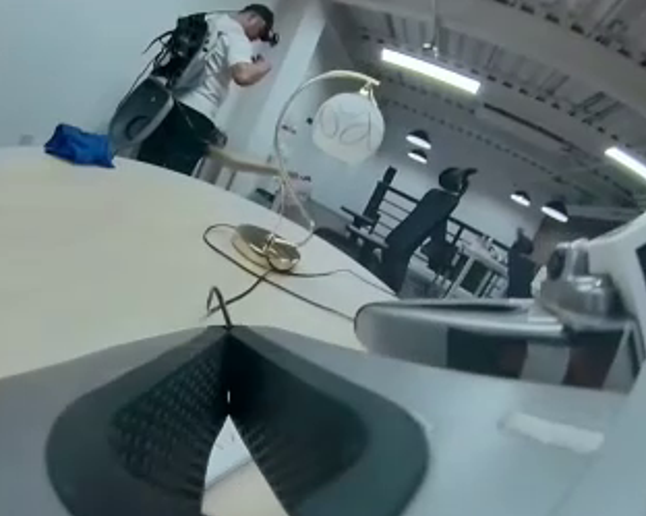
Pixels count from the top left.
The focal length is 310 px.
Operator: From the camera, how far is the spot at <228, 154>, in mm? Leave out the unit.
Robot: 1588
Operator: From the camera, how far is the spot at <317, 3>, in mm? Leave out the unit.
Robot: 2351
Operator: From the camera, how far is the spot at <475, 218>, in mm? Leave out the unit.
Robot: 5044
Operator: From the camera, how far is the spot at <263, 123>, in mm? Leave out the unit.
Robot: 2729
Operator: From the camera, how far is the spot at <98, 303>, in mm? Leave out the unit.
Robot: 265
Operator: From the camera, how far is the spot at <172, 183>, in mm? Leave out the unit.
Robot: 718
